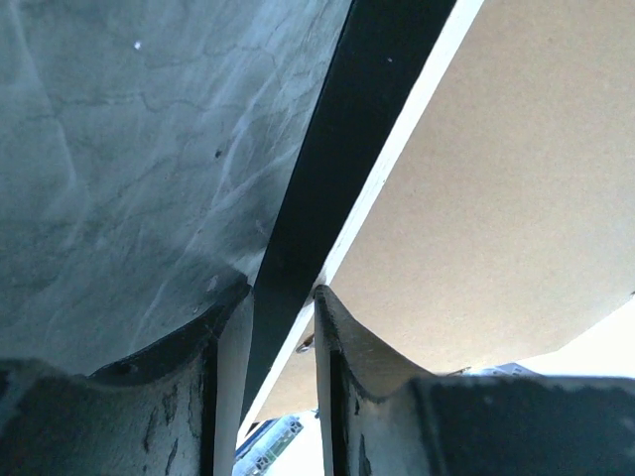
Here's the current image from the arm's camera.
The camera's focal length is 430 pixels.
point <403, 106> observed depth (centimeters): 9.7
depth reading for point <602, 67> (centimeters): 13.7
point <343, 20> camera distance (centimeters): 9.1
